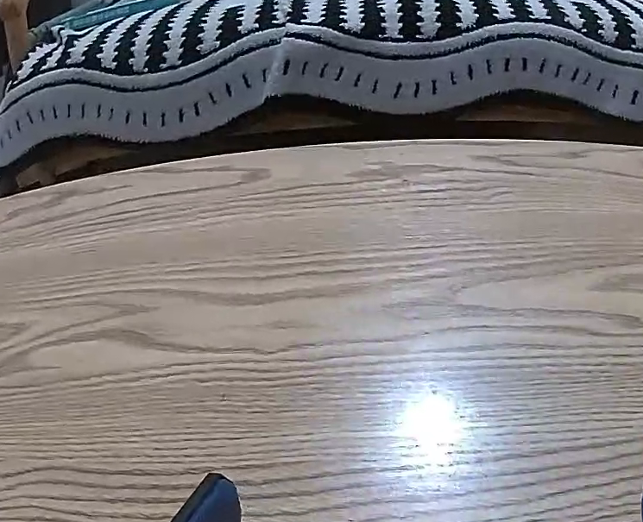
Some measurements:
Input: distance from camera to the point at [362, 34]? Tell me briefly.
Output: I'd estimate 804 mm.
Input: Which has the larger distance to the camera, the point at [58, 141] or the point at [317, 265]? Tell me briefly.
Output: The point at [58, 141] lies farther out.
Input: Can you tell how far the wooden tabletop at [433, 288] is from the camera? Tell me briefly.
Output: Its depth is about 282 mm.
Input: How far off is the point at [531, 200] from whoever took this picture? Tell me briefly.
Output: Somewhere near 345 mm.
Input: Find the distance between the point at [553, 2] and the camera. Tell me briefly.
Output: It's roughly 819 mm from the lens.
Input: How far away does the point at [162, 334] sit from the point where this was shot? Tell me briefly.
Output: 279 mm or so.
